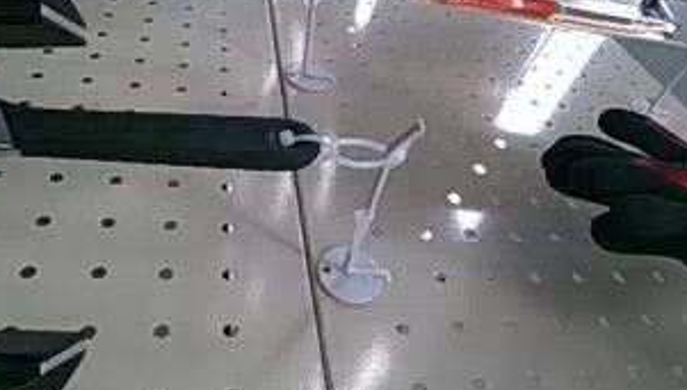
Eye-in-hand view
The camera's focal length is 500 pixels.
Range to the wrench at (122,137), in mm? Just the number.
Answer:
151
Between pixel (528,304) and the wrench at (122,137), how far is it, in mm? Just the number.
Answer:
218
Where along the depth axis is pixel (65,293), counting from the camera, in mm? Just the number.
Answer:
202
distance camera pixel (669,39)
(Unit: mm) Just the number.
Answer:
339
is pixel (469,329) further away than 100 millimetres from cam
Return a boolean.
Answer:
true
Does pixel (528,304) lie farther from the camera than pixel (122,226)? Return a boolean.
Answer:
true
